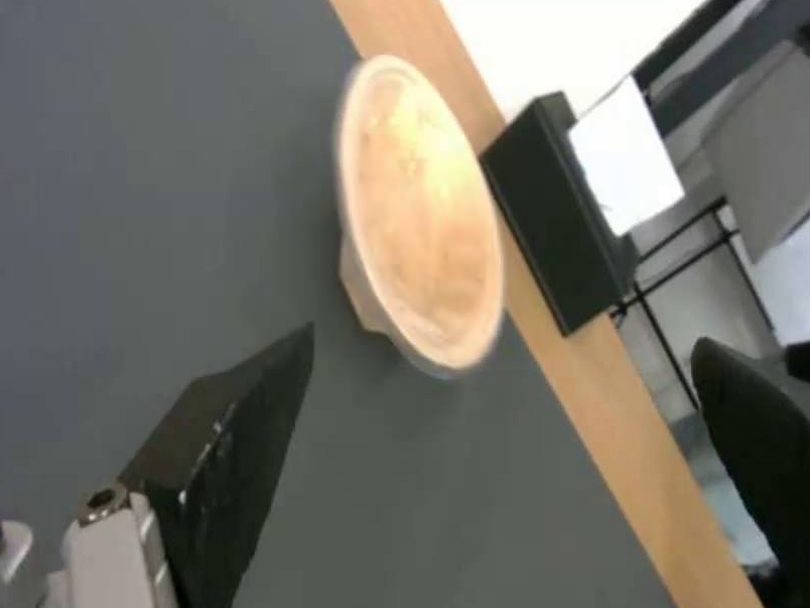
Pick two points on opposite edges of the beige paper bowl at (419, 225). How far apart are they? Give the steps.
Physical size ≈ 21.3 cm
Opposite edges: (412, 65), (426, 372)
Size in the image = sqrt((426 - 412)^2 + (372 - 65)^2) = 307 px
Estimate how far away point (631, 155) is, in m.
0.59
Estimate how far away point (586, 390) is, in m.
0.61
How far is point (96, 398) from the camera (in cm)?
22.0
